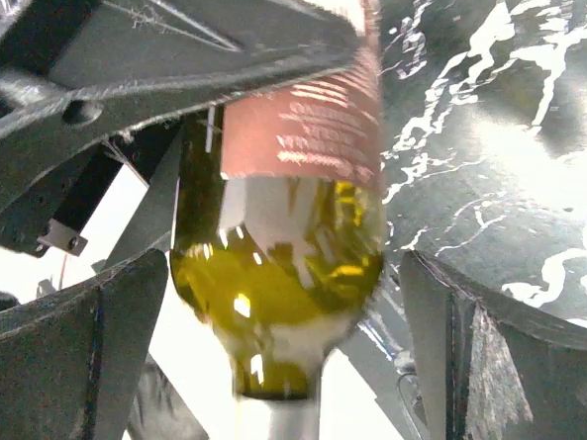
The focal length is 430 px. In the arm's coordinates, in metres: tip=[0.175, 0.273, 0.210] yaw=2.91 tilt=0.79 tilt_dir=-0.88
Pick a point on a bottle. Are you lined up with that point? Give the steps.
Bottle: pixel (275, 256)
Going straight down, the gripper lands at: (284, 257)
Offset right in the image ~ 0.016 m (measured in the arm's xy plane; from this camera angle, the point appears left of the landing spot)
Offset up in the image ~ 0.016 m
Image right, in the arm's axes = (cos(yaw), sin(yaw)) = (cos(2.91), sin(2.91)) = (-0.973, 0.230)
Image up, in the arm's axes = (-sin(yaw), cos(yaw)) = (-0.230, -0.973)
Move = offset right * image right + offset up * image up = 0.016 * (-0.973, 0.230) + 0.016 * (-0.230, -0.973) = (-0.019, -0.012) m
New position = tip + move = (0.175, 0.273) + (-0.019, -0.012) = (0.156, 0.261) m
Distance to move = sqrt((-0.019)**2 + (-0.012)**2) = 0.022 m
Lined up (within 0.02 m)? 0.022 >= 0.02, so no
